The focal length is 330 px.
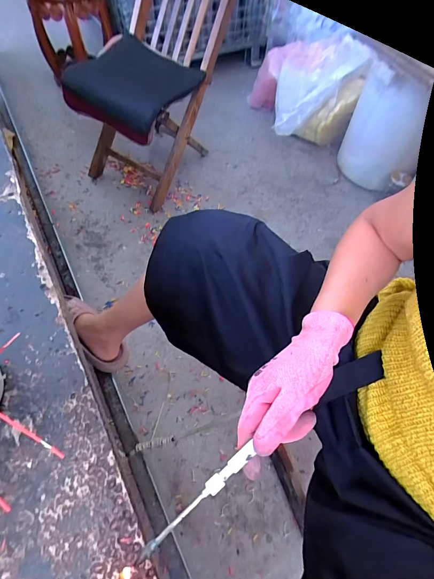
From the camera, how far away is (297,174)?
4.420ft

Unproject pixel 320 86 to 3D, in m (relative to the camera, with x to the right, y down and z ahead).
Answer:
(0.400, -0.782, 1.258)

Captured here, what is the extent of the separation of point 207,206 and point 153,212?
211mm

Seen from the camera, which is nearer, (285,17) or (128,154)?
(128,154)

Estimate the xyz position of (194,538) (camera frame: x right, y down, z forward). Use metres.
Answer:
(-0.050, 0.560, 0.732)

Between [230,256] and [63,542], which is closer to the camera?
[63,542]

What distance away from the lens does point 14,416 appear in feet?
1.104

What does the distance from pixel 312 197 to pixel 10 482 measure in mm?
1265

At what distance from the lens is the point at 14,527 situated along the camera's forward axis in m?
0.291

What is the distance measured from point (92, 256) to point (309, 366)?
95.5 cm

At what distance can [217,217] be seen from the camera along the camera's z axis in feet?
1.707

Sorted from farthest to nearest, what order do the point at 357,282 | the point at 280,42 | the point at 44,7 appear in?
1. the point at 280,42
2. the point at 44,7
3. the point at 357,282

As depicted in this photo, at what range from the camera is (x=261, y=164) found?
136.1 centimetres

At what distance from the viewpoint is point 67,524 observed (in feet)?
0.962

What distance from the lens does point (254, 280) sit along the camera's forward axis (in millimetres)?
501

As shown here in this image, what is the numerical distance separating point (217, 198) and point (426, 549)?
1.132m

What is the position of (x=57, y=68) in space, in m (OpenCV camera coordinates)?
(-0.729, -1.007, 1.486)

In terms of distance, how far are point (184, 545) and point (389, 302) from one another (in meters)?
0.693

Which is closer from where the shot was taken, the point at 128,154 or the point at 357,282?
the point at 357,282

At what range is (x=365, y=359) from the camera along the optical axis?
15.63 inches

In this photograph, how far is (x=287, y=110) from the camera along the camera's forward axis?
1301 millimetres

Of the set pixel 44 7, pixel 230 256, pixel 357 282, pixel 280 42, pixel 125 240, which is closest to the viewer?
pixel 357 282

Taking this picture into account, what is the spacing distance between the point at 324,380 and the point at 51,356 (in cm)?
29.6
